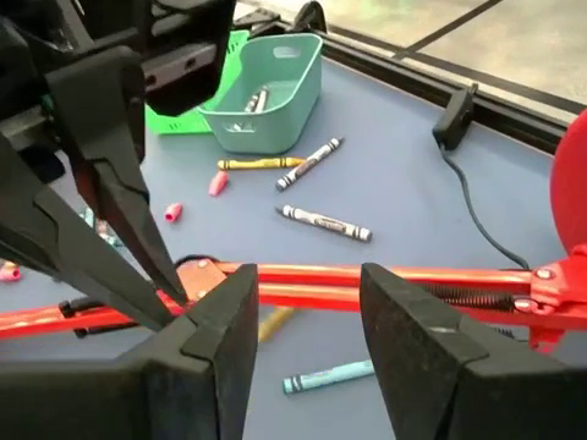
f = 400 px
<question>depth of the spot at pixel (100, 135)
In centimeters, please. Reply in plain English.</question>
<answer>Relative to the camera, the spot at pixel (100, 135) sits at a depth of 11.6 centimeters.</answer>
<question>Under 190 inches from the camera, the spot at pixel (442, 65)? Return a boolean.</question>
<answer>True</answer>
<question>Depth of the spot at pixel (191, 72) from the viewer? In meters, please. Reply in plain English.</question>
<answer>In camera coordinates, the spot at pixel (191, 72) has a depth of 0.183 meters.</answer>
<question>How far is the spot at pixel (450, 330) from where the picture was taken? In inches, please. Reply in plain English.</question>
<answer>Relative to the camera, the spot at pixel (450, 330) sits at a depth of 2.7 inches.</answer>
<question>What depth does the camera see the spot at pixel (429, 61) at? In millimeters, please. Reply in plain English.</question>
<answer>Seen from the camera, the spot at pixel (429, 61) lies at a depth of 2050 millimeters.</answer>
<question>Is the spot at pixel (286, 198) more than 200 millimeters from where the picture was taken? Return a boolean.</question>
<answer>True</answer>
